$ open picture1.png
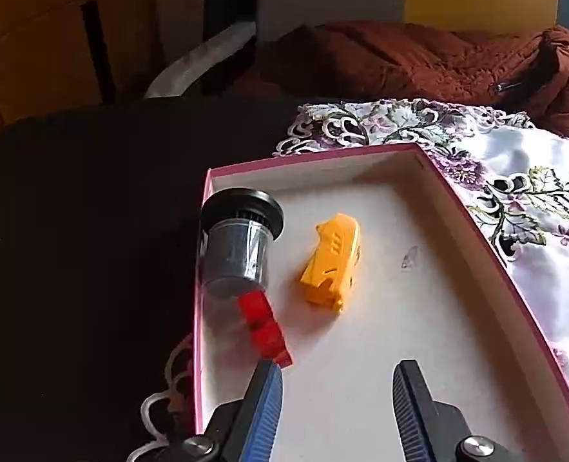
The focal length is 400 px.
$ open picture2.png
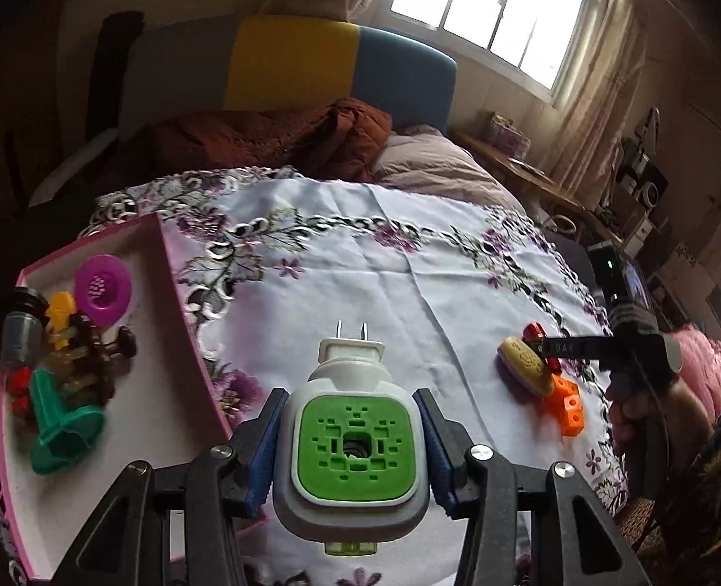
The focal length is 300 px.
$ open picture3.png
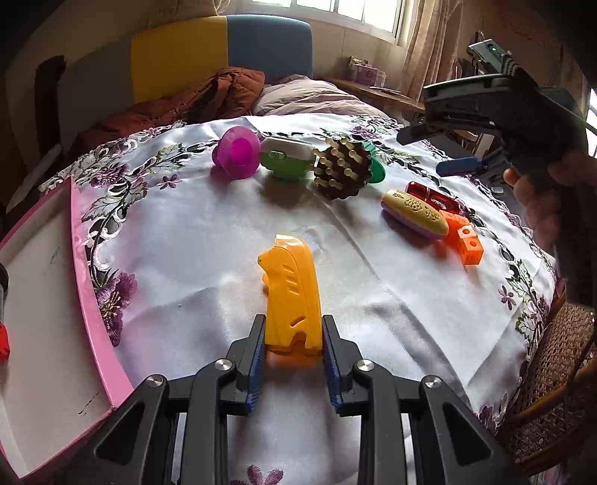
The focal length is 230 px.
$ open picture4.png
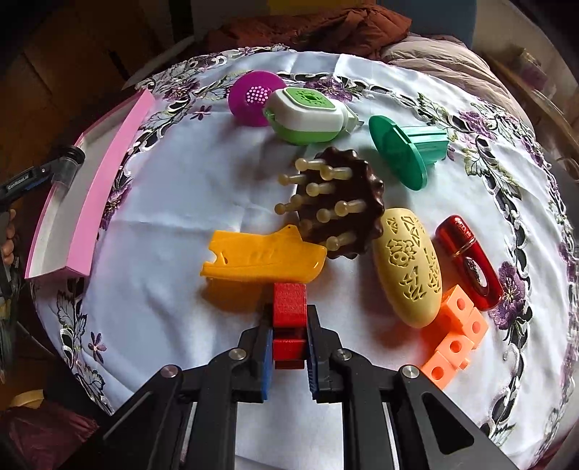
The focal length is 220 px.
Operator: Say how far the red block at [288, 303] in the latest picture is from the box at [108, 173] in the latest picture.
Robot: 0.246 m.
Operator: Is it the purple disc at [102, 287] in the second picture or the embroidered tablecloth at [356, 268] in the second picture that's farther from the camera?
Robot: The embroidered tablecloth.
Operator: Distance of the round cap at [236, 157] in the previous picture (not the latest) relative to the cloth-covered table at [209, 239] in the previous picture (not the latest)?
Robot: 0.100 m.
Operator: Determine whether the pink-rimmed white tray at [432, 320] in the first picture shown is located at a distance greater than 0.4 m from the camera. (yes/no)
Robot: No.
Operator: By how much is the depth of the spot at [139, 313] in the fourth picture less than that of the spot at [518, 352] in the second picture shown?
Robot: 0.122 m.
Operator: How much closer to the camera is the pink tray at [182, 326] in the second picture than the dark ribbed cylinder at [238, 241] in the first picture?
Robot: 0.067 m.
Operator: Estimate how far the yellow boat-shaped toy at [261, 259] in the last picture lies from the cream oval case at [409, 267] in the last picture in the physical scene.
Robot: 0.082 m.
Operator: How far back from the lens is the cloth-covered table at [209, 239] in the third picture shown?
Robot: 0.168 m.
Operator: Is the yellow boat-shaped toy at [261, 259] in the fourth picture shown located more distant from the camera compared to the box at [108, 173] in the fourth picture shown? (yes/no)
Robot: No.
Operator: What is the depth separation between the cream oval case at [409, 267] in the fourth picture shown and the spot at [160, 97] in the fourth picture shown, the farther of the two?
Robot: 0.143 m.
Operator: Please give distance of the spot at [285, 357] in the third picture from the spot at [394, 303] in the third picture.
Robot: 0.084 m.
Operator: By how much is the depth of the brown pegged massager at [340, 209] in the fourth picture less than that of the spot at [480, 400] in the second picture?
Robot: 0.134 m.
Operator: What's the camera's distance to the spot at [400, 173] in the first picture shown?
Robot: 0.348 m.
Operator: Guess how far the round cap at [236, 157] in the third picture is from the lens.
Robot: 0.213 m.
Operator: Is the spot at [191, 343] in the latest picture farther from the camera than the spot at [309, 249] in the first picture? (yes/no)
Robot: No.
